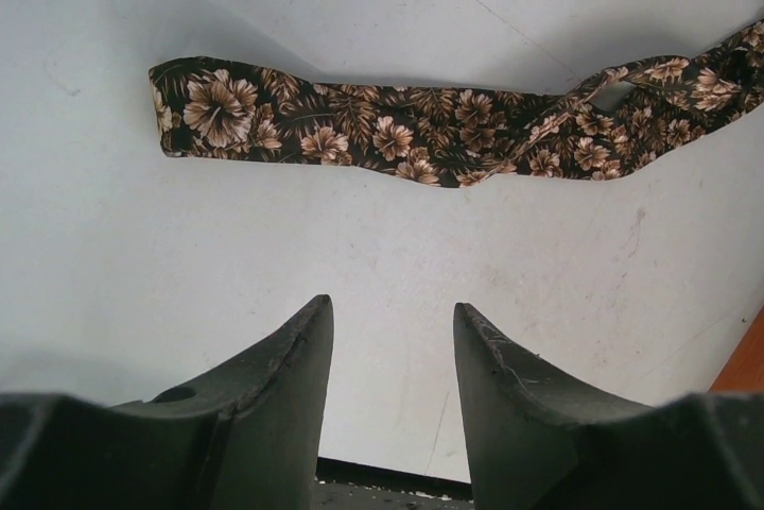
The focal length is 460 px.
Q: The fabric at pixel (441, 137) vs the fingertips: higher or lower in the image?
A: higher
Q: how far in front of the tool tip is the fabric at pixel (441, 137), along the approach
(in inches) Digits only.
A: 5.5
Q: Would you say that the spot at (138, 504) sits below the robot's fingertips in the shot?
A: yes
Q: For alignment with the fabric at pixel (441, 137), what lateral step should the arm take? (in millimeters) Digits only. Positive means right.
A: +29
